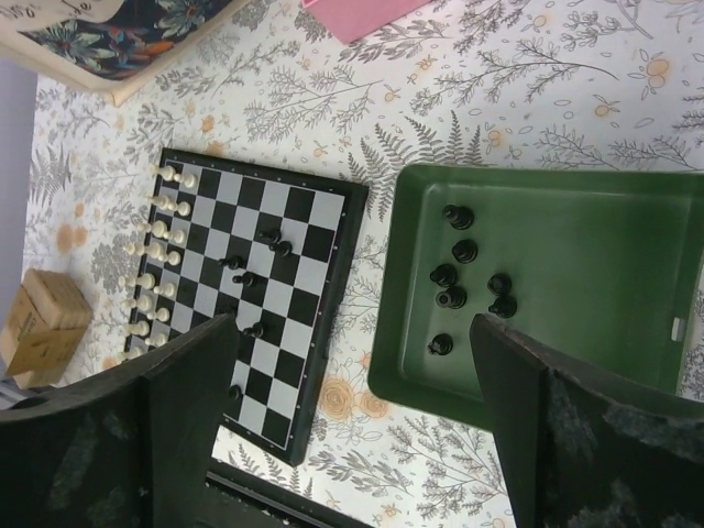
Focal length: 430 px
When the corner square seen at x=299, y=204 is pulled away from the black chessman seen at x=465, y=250, which side of the corner square goes last, left or right?
Right
A mislabeled point sits on the corner square although it was supposed to mark the black chessman. Is the mistake an offset to the left or right?
Left
If the gripper pushed the black pawn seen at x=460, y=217 sideways away from itself, which way would the black pawn slide, right or left, from the camera's view?
Right
Does dragging the black pawn rightward take it away from the middle of the image?
Yes
If this picture were projected onto a translucent screen, which side would the small black-and-white checked board seen at x=238, y=200 be on for someone watching from behind it: left or right?
Right
